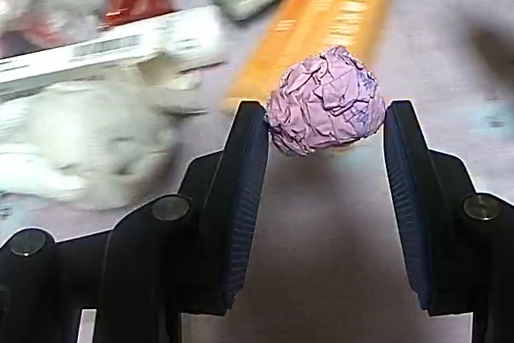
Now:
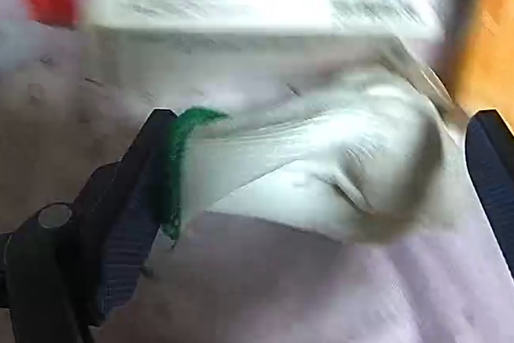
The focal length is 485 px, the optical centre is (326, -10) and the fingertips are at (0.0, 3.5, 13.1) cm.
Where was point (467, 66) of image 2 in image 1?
[245, 68]
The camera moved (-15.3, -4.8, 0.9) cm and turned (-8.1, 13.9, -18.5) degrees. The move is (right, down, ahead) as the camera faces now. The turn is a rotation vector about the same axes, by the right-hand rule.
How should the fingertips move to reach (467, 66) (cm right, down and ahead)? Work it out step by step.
In image 1: (245, 68)
Lens distortion: small
With the camera's turn undone = (245, 68) rotated by (8.1, -13.9, 18.5) degrees = (108, -49)
Parallax in x = 108 − 467 = -359 px
Pixels from centre = 108 − 326 = -218 px
Depth = (focal length × move right − pixels from centre × move ahead) ÷ parallax = (485 × (-15.3) − (-218) × 0.9) ÷ (-359) = (-7420.5 − (-196.2)) ÷ (-359) = -7224.3 ÷ (-359) = 20.1 cm
Right of the camera ≈ 6.1 cm
Down from the camera ≈ 3.3 cm
From the fingertips = (right, down, depth) − fingertips = (6.1, 3.3, 20.1) − (0.0, 3.5, 13.1) = (6.1, -0.2, 7.0) cm
Would closing now pinch that exact spot? no
